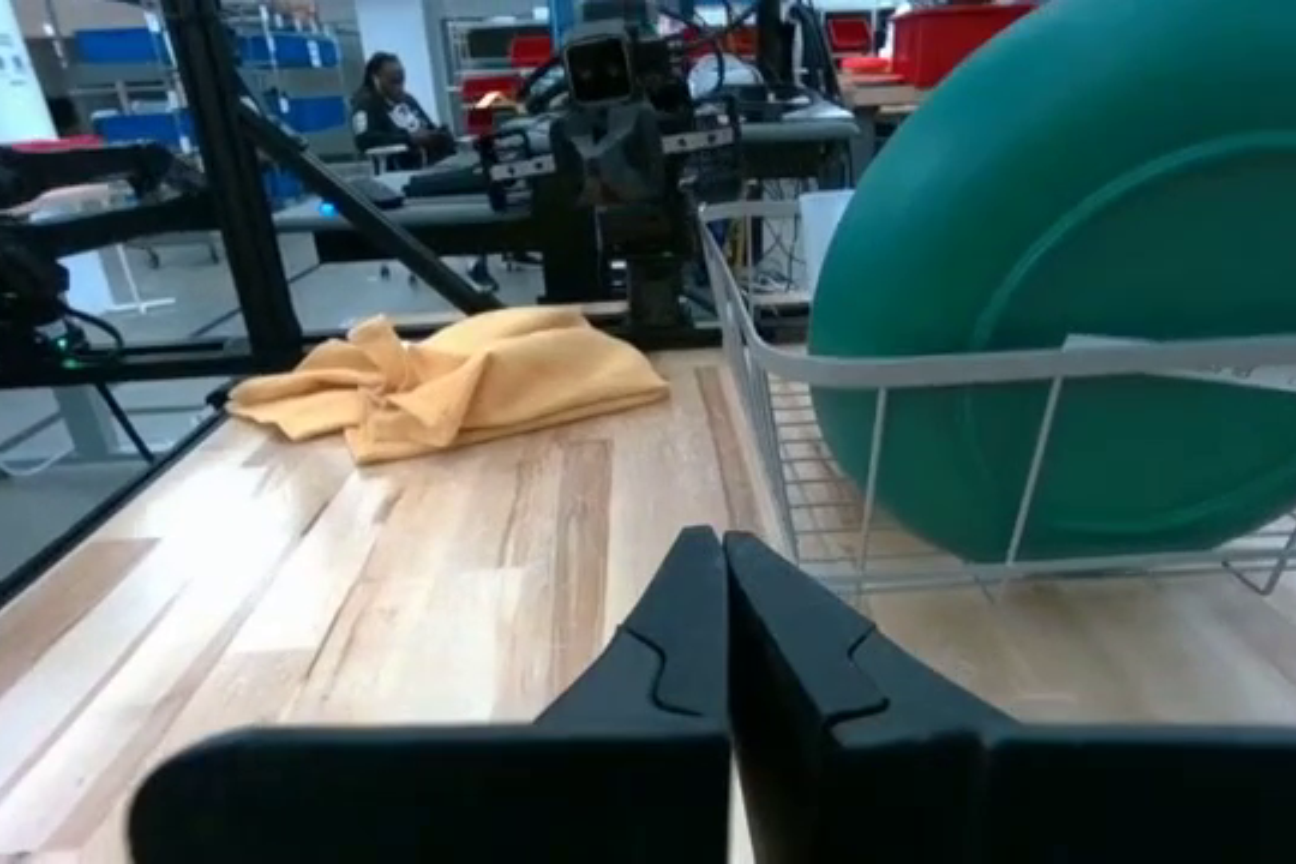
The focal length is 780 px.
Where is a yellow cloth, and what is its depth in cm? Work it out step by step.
Pixel: (514, 373)
Edges: (248, 418), (619, 338)
Apparent size = √((619 - 248)² + (418 - 338)²) = 380 px
True size ≈ 30.9 cm
Depth = focal length × true size / apparent size = 780 × 30.9 / 380 = 63.4 cm
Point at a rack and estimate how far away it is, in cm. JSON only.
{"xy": [829, 526], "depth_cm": 44.5}
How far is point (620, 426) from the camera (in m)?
0.589
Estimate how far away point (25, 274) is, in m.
0.702
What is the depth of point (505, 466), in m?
0.538
